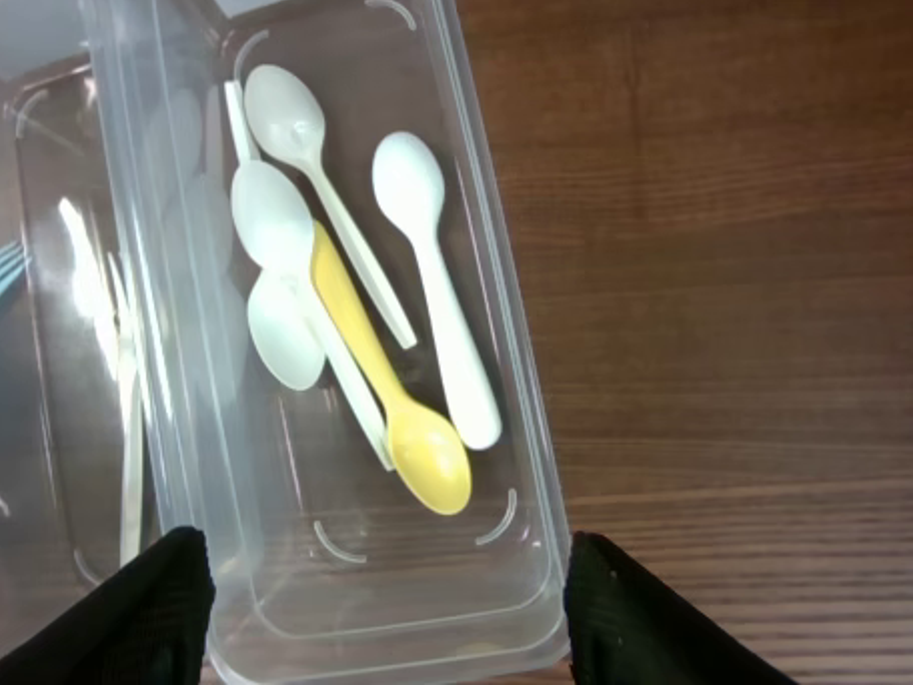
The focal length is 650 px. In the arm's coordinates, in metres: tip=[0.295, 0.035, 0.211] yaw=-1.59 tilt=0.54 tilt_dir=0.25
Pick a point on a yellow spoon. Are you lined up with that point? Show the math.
Yellow spoon: pixel (425, 447)
Spot straight below the gripper: (456, 437)
Offset right in the picture: about -0.014 m
Offset up in the picture: about -0.004 m
Picture right, in the arm's axes = (cos(yaw), sin(yaw)) = (cos(-1.59), sin(-1.59)) = (-0.019, -1.000)
Picture up, in the arm's axes = (-sin(yaw), cos(yaw)) = (1.000, -0.019)
Move = offset right * picture right + offset up * picture up = -0.014 * (-0.019, -1.000) + (-0.004) * (1.000, -0.019) = (-0.004, 0.014) m
New position = tip + move = (0.295, 0.035) + (-0.004, 0.014) = (0.291, 0.049) m
Length of the move = sqrt((-0.004)^2 + 0.014^2) = 0.015 m
Lined up (within 0.02 m)? 0.015 < 0.02, so yes
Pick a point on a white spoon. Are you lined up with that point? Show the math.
White spoon: pixel (407, 173)
Spot straight below the gripper: (456, 437)
Offset right in the picture: about -0.023 m
Offset up in the picture: about 0.124 m
Picture right, in the arm's axes = (cos(yaw), sin(yaw)) = (cos(-1.59), sin(-1.59)) = (-0.019, -1.000)
Picture up, in the arm's axes = (-sin(yaw), cos(yaw)) = (1.000, -0.019)
Move = offset right * picture right + offset up * picture up = -0.023 * (-0.019, -1.000) + 0.124 * (1.000, -0.019) = (0.124, 0.021) m
New position = tip + move = (0.295, 0.035) + (0.124, 0.021) = (0.419, 0.056) m
Length of the move = sqrt(0.124^2 + 0.021^2) = 0.126 m
Lined up (within 0.02 m)? 0.126 >= 0.02, so no
